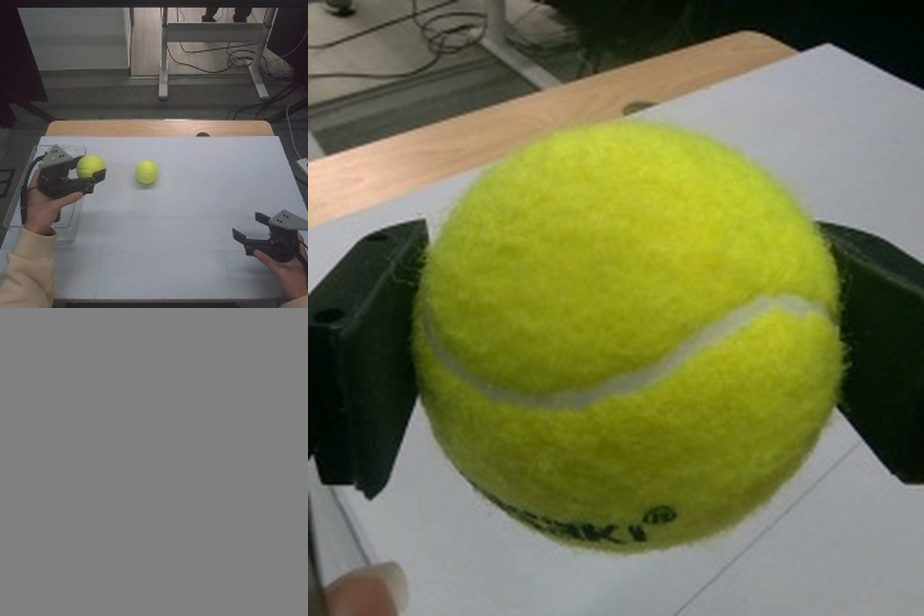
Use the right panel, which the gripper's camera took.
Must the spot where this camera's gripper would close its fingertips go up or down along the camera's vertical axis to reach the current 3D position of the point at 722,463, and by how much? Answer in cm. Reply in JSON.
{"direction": "down", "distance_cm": 2.1}

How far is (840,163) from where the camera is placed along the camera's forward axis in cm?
46.4

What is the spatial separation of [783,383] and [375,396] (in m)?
0.055

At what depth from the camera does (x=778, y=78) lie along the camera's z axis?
555mm

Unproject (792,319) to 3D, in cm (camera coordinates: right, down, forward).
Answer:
(1.9, 0.1, 6.3)

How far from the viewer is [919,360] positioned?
0.080 m

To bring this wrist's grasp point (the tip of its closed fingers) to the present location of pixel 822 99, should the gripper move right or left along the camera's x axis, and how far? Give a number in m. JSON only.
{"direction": "right", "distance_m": 0.196}

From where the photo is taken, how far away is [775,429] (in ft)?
0.209

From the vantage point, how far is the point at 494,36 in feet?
6.492

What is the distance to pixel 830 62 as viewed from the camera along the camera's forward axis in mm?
594

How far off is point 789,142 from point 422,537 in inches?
16.13

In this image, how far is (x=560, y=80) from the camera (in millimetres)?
1876

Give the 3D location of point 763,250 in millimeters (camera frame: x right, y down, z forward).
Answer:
(16, -6, 62)

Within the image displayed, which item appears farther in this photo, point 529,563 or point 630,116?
point 630,116

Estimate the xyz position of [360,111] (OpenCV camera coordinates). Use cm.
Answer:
(-77.6, -59.7, 163.9)

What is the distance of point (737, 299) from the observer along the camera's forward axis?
5.9 cm

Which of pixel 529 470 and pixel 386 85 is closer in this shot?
pixel 529 470

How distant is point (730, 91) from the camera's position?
52.3 cm

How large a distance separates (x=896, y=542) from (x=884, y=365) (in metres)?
0.211

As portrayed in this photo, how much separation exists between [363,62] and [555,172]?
6.973 ft

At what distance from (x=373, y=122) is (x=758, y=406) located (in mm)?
1803

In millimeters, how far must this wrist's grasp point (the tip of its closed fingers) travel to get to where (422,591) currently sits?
172

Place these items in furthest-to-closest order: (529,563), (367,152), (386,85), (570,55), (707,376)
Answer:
(570,55)
(386,85)
(367,152)
(529,563)
(707,376)

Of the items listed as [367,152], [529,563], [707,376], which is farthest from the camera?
[367,152]

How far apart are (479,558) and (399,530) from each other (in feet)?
0.117

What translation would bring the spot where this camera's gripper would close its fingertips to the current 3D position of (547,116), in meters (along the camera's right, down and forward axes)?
(-0.060, -0.169, 0.393)
